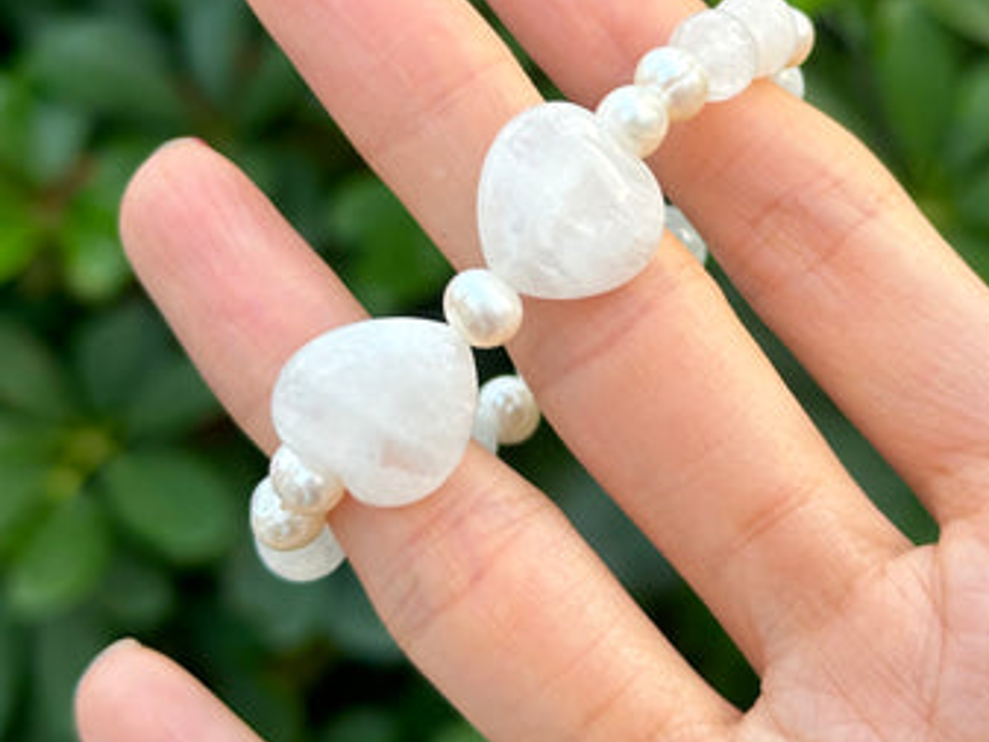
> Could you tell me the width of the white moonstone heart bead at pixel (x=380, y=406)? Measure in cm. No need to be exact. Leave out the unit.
2
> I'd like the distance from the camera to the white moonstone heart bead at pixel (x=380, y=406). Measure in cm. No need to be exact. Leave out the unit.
21
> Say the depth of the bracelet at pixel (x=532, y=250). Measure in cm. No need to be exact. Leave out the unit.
21
